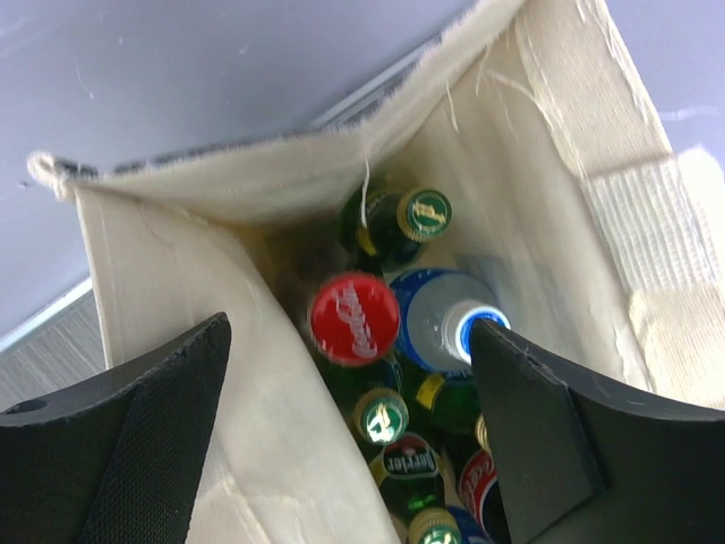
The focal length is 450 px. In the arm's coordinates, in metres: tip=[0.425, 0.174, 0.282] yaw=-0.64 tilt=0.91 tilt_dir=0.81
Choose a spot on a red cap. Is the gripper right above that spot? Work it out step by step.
Red cap: pixel (354, 312)
Going straight down, the gripper lands at: (353, 328)
Error right in the image ~ -0.003 m
Error up in the image ~ 0.007 m
Image right, in the arm's axes = (cos(yaw), sin(yaw)) = (cos(-0.64), sin(-0.64)) = (0.802, -0.597)
Image up, in the arm's axes = (-sin(yaw), cos(yaw)) = (0.597, 0.802)
Move = error right * image right + error up * image up = -0.003 * (0.802, -0.597) + 0.007 * (0.597, 0.802) = (0.002, 0.007) m
Target = tip + move = (0.425, 0.174) + (0.002, 0.007) = (0.427, 0.181) m
Distance to move = sqrt(0.002**2 + 0.007**2) = 0.007 m
Lined up (within 0.02 m)? 0.007 < 0.02, so yes
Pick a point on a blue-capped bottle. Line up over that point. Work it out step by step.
Blue-capped bottle: pixel (442, 300)
Going straight down, the gripper lands at: (353, 328)
Error right in the image ~ 0.060 m
Error up in the image ~ 0.006 m
Image right, in the arm's axes = (cos(yaw), sin(yaw)) = (cos(-0.64), sin(-0.64)) = (0.802, -0.597)
Image up, in the arm's axes = (-sin(yaw), cos(yaw)) = (0.597, 0.802)
Move = error right * image right + error up * image up = 0.060 * (0.802, -0.597) + 0.006 * (0.597, 0.802) = (0.052, -0.031) m
Target = tip + move = (0.425, 0.174) + (0.052, -0.031) = (0.477, 0.143) m
Distance to move = sqrt(0.052**2 + (-0.031)**2) = 0.061 m
Lined up already (within 0.02 m)? 0.061 >= 0.02, so no
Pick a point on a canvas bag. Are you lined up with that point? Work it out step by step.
Canvas bag: pixel (525, 116)
Going straight down, the gripper lands at: (353, 328)
Error right in the image ~ 0.059 m
Error up in the image ~ 0.074 m
Image right, in the arm's axes = (cos(yaw), sin(yaw)) = (cos(-0.64), sin(-0.64)) = (0.802, -0.597)
Image up, in the arm's axes = (-sin(yaw), cos(yaw)) = (0.597, 0.802)
Move = error right * image right + error up * image up = 0.059 * (0.802, -0.597) + 0.074 * (0.597, 0.802) = (0.091, 0.024) m
Target = tip + move = (0.425, 0.174) + (0.091, 0.024) = (0.516, 0.198) m
Distance to move = sqrt(0.091**2 + 0.024**2) = 0.094 m
Lined up (within 0.02 m)? 0.094 >= 0.02, so no
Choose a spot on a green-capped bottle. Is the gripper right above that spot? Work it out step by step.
Green-capped bottle: pixel (403, 220)
Going straight down, the gripper lands at: (353, 328)
Error right in the image ~ 0.037 m
Error up in the image ~ 0.049 m
Image right, in the arm's axes = (cos(yaw), sin(yaw)) = (cos(-0.64), sin(-0.64)) = (0.802, -0.597)
Image up, in the arm's axes = (-sin(yaw), cos(yaw)) = (0.597, 0.802)
Move = error right * image right + error up * image up = 0.037 * (0.802, -0.597) + 0.049 * (0.597, 0.802) = (0.059, 0.017) m
Target = tip + move = (0.425, 0.174) + (0.059, 0.017) = (0.484, 0.191) m
Distance to move = sqrt(0.059**2 + 0.017**2) = 0.061 m
Lined up (within 0.02 m)? 0.061 >= 0.02, so no
